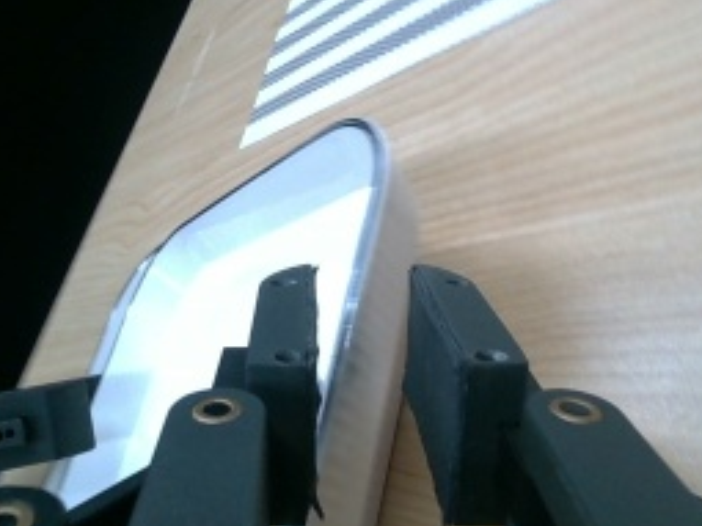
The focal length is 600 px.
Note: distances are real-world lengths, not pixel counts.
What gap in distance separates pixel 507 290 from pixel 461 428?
8.1 cm

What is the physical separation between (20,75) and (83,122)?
65 millimetres

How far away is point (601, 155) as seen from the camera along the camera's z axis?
0.485ft

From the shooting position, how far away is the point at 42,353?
0.36m

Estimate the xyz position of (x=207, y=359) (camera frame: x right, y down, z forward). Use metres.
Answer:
(-0.050, 0.034, 0.205)

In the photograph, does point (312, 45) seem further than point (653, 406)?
Yes

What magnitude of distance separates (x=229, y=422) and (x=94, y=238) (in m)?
0.37

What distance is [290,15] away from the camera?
1.076ft

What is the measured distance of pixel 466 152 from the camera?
0.18 metres

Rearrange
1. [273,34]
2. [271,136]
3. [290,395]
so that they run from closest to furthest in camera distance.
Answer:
[290,395] → [271,136] → [273,34]

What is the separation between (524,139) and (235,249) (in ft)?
0.35

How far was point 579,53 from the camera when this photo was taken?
0.17 metres

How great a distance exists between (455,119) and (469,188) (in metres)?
0.03

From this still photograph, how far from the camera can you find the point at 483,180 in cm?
17.1

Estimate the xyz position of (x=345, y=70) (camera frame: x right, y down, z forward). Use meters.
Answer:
(-0.003, -0.082, 0.256)

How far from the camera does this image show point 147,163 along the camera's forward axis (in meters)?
0.39

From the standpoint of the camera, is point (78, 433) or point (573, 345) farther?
point (78, 433)

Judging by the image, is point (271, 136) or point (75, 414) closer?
point (75, 414)

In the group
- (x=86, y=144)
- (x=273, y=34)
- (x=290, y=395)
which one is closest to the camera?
(x=290, y=395)

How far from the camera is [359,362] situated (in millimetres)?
107

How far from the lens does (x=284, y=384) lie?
7.2 cm

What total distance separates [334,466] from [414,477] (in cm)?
4.7

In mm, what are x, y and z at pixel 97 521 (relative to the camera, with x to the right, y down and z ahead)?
(-26, 27, 60)
